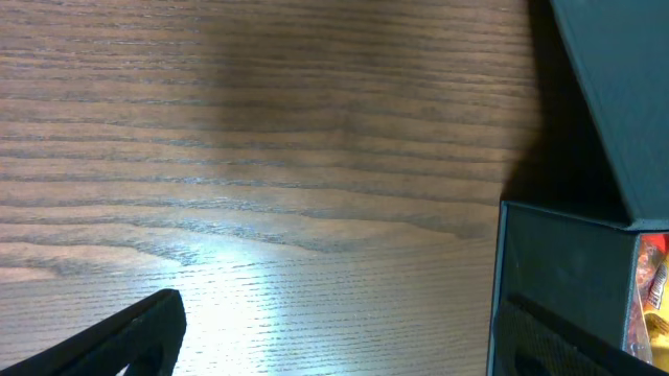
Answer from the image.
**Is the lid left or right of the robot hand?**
right

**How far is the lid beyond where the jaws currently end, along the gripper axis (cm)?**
11.6

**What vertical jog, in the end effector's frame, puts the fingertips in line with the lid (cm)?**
up 6.9

